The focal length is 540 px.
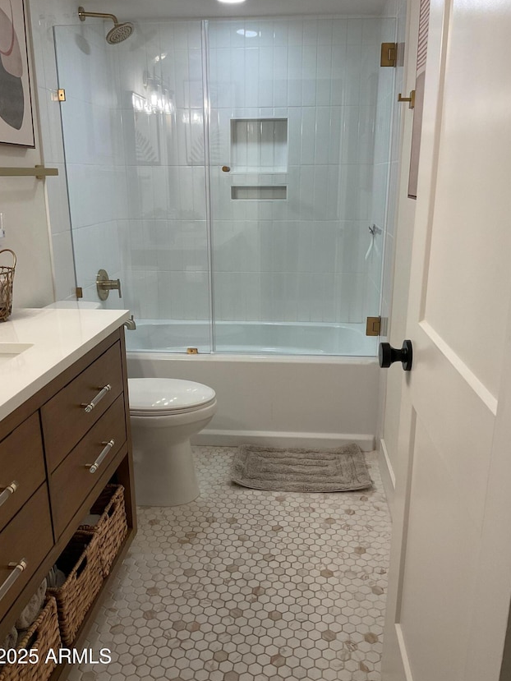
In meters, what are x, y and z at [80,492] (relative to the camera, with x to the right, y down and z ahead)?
(-0.47, 0.41, 1.47)

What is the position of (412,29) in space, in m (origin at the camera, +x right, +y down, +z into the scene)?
(0.62, -1.23, 2.14)

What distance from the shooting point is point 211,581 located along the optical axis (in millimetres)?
1904

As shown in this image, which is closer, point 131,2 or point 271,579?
point 271,579

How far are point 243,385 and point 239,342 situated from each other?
36cm

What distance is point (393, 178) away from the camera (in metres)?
2.51

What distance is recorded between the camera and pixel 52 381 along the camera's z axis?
1.28m

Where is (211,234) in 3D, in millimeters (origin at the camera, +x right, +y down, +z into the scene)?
(-257, -619, 3166)

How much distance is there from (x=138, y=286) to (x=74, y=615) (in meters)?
2.15

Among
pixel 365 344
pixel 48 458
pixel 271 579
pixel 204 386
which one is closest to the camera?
pixel 48 458

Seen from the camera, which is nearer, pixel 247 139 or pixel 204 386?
pixel 204 386

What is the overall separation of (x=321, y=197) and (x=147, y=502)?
1.96 meters

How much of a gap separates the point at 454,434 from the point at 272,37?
2.75 meters

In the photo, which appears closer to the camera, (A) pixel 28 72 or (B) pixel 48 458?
(B) pixel 48 458

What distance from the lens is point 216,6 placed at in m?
2.76

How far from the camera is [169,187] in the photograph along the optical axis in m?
3.19

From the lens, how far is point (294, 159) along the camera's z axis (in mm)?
3175

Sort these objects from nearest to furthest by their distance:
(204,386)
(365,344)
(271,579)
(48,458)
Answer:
(48,458) < (271,579) < (204,386) < (365,344)

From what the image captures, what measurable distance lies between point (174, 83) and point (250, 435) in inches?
77.9

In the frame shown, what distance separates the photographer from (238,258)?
3.25 m

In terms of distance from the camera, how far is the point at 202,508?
2.33 m

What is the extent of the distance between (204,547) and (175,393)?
0.63 m

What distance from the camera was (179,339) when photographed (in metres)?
3.12
